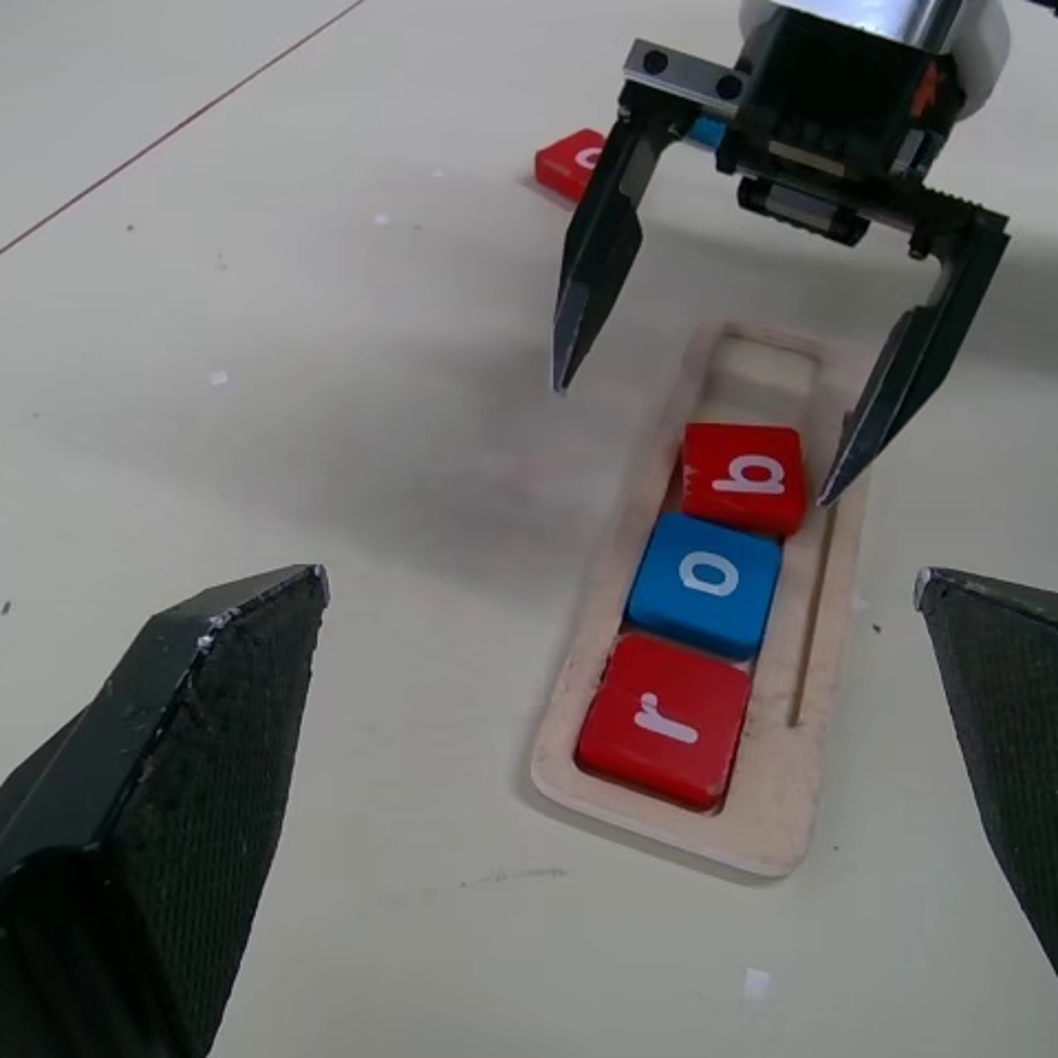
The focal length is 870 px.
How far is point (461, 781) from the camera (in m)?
0.17
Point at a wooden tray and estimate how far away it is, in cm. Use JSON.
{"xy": [743, 373], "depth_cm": 24.4}
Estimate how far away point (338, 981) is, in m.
0.14
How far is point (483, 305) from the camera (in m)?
0.25
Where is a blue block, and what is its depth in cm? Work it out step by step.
Location: (704, 589)
Opposite edges: (641, 566), (770, 605)
Size in pixels = √((770 − 641)² + (605 − 566)²) = 135 px
Physical size ≈ 2.9 cm
Distance from the camera = focal length × physical size ÷ size in pixels = 870 × 2.9 ÷ 135 = 18.7 cm
